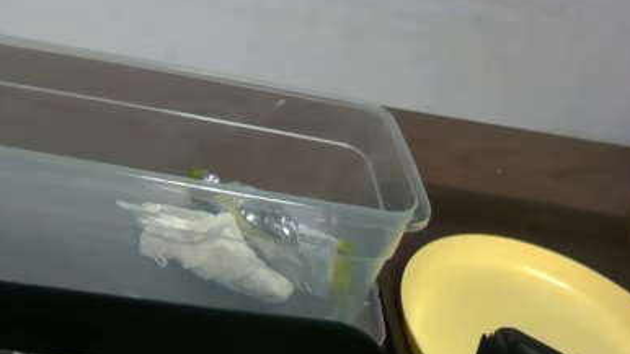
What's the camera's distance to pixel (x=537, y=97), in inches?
25.7

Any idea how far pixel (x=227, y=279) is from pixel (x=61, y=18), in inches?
16.1

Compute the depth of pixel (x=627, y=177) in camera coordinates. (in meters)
0.627

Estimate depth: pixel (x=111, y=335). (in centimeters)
25.3

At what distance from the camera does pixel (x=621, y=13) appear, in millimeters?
609

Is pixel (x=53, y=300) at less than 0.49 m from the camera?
yes

